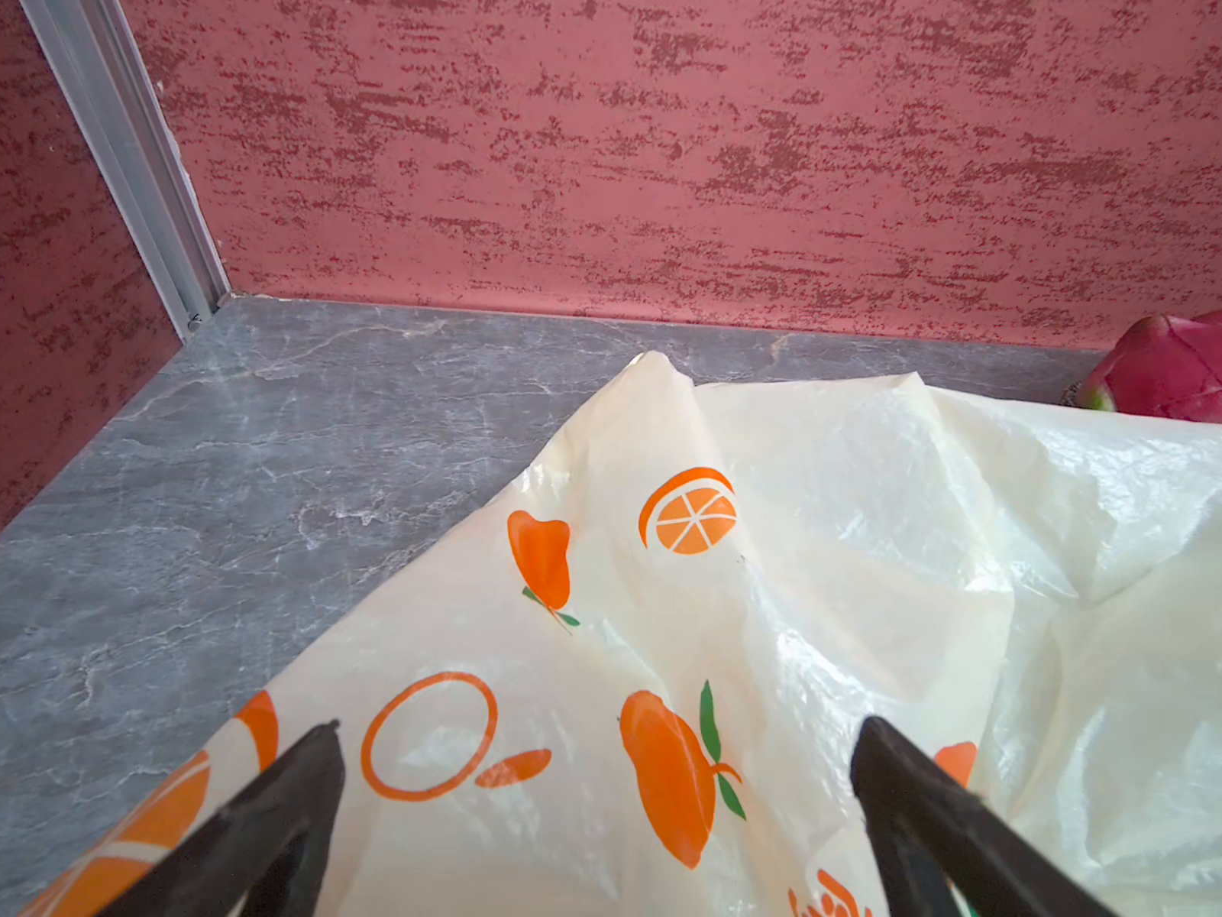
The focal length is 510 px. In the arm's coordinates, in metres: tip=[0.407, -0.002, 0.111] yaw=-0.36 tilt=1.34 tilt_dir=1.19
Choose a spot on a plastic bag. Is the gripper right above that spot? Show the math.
Plastic bag: at (1115, 552)
Where the gripper would land: (568, 890)
Offset right in the picture: about 0.200 m
Offset up in the picture: about 0.085 m
Picture right, in the arm's axes = (cos(yaw), sin(yaw)) = (cos(-0.36), sin(-0.36)) = (0.936, -0.352)
Picture up, in the arm's axes = (-sin(yaw), cos(yaw)) = (0.352, 0.936)
Move = offset right * picture right + offset up * picture up = 0.200 * (0.936, -0.352) + 0.085 * (0.352, 0.936) = (0.217, 0.009) m
Target = tip + move = (0.407, -0.002) + (0.217, 0.009) = (0.624, 0.007) m
Distance to move = sqrt(0.217^2 + 0.009^2) = 0.217 m
Lined up (within 0.02 m)? 0.217 >= 0.02, so no
